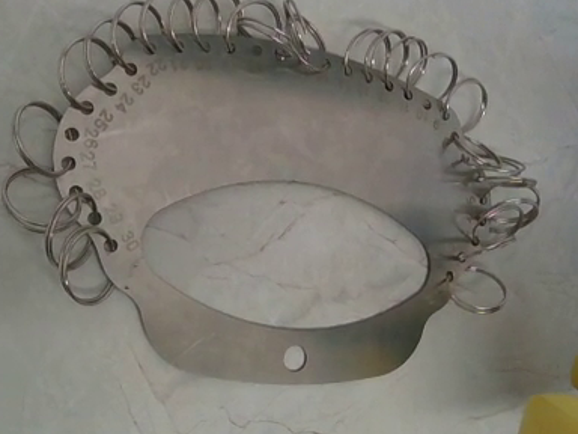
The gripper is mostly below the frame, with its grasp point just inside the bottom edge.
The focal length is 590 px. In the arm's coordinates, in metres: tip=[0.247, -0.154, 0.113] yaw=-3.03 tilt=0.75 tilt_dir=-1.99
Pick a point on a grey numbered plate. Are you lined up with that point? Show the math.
Grey numbered plate: at (199, 122)
Spot straight below the gripper: (103, 371)
Gap right in the image ≈ 0.029 m
Gap up in the image ≈ 0.079 m
Image right, in the arm's axes = (cos(yaw), sin(yaw)) = (cos(-3.03), sin(-3.03)) = (-0.994, -0.111)
Image up, in the arm's axes = (-sin(yaw), cos(yaw)) = (0.111, -0.994)
Move = gap right × image right + gap up × image up = 0.029 × (-0.994, -0.111) + 0.079 × (0.111, -0.994) = (-0.020, -0.082) m
Target = tip + move = (0.247, -0.154) + (-0.020, -0.082) = (0.227, -0.236) m
Distance to move = √((-0.020)² + (-0.082)²) = 0.084 m
Lined up (within 0.02 m)? 0.084 ≥ 0.02, so no
